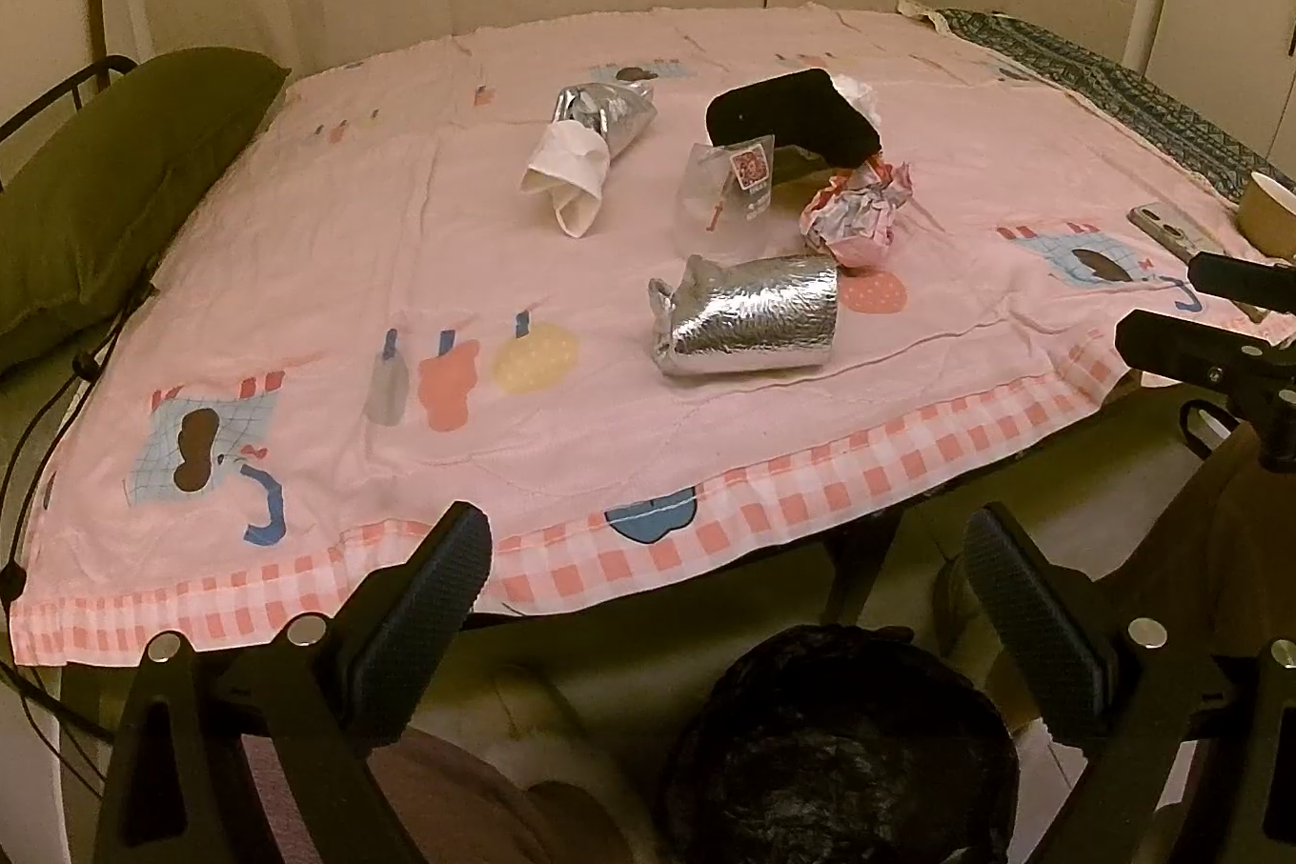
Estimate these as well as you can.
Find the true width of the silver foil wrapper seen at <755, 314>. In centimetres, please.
4.8 centimetres
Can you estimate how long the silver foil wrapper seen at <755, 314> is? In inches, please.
3.2 inches
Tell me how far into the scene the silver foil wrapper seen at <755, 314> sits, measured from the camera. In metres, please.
0.252 metres
